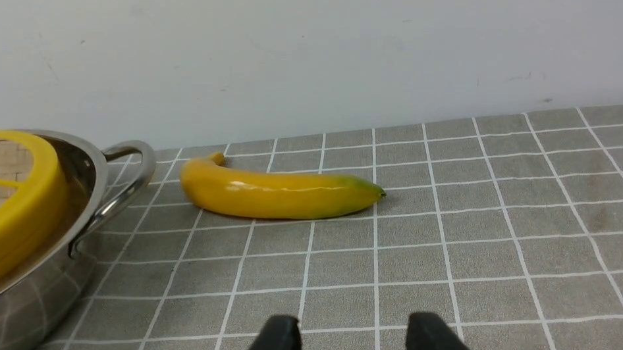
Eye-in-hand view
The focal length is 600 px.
Between the spot at pixel x=286, y=331 and the spot at pixel x=154, y=322, the more distant from the lens is the spot at pixel x=154, y=322.
The camera depth at the spot at pixel x=240, y=304 is 39.7 centimeters.
Going straight from the spot at pixel x=154, y=322 to the spot at pixel x=53, y=325 covers 6.3 centimeters.
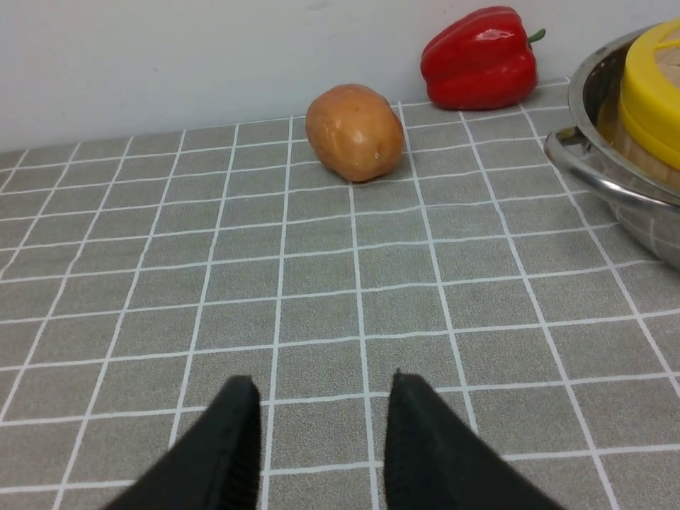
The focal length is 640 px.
Between the pot seen at x=668, y=219 and the spot at pixel x=80, y=311, the more distant from the lens is the spot at pixel x=80, y=311.
The camera depth at the spot at pixel x=591, y=465 is 26.8 centimeters.
Going straight from the pot seen at x=668, y=219 to the spot at pixel x=66, y=258 covers 35.0 centimeters.
